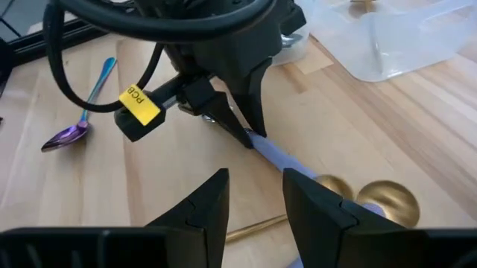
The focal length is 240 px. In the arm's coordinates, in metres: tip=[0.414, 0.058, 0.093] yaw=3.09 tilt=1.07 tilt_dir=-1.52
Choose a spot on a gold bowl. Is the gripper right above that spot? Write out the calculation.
Gold bowl: at (386, 200)
Going straight down, the gripper lands at: (275, 243)
Offset right in the image ~ 0.087 m
Offset up in the image ~ 0.022 m
Image right, in the arm's axes = (cos(yaw), sin(yaw)) = (cos(3.09), sin(3.09)) = (-0.999, 0.052)
Image up, in the arm's axes = (-sin(yaw), cos(yaw)) = (-0.052, -0.999)
Move = offset right * image right + offset up * image up = 0.087 * (-0.999, 0.052) + 0.022 * (-0.052, -0.999) = (-0.088, -0.017) m
Target = tip + move = (0.414, 0.058) + (-0.088, -0.017) = (0.326, 0.041) m
Distance to move = sqrt((-0.088)**2 + (-0.017)**2) = 0.090 m
Lined up (within 0.02 m)? 0.090 >= 0.02, so no
